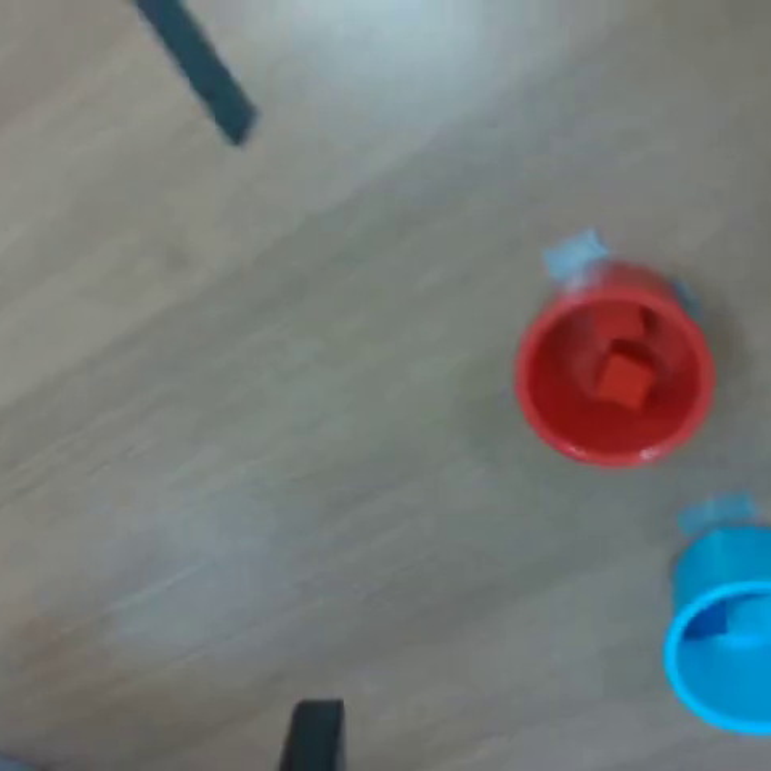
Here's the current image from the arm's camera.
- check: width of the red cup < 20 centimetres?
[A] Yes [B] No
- A
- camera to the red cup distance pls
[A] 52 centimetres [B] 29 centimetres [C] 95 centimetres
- A
